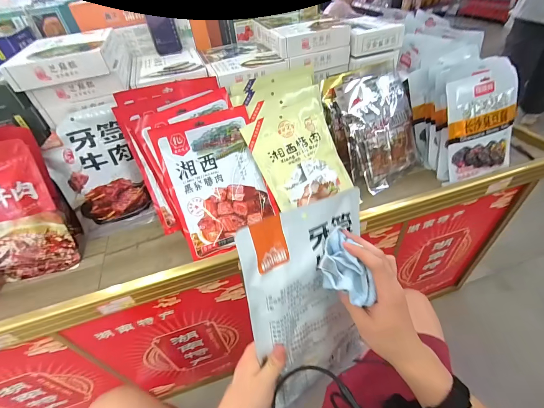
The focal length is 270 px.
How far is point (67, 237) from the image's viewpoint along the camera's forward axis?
643 millimetres

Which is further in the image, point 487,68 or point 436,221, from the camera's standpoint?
point 436,221

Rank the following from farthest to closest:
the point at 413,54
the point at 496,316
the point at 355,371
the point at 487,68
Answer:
the point at 496,316 → the point at 413,54 → the point at 487,68 → the point at 355,371

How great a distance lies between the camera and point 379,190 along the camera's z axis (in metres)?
0.749

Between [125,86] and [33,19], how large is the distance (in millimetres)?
334

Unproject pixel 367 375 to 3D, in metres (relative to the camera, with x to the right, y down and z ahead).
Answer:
(0.189, 0.340, 0.545)

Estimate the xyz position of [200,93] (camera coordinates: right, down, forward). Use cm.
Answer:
(-16.3, -25.2, 62.8)

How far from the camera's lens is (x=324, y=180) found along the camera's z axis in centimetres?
66.2

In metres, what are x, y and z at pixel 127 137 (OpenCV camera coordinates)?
(-0.329, -0.151, 0.623)

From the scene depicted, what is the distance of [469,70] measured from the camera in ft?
2.031

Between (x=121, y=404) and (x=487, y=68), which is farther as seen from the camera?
(x=487, y=68)

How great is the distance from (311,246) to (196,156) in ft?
1.212

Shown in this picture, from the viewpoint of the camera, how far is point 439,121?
666 millimetres

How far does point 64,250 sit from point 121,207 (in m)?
0.151

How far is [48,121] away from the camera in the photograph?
0.588 metres

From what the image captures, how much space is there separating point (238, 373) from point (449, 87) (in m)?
0.704

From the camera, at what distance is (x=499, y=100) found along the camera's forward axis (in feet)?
2.049

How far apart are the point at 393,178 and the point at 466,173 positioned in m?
0.166

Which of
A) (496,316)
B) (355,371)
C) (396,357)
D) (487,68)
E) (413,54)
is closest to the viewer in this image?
(396,357)

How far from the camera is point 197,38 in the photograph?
0.820 meters

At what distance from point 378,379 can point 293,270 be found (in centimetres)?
36.0

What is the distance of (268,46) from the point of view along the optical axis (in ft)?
2.366
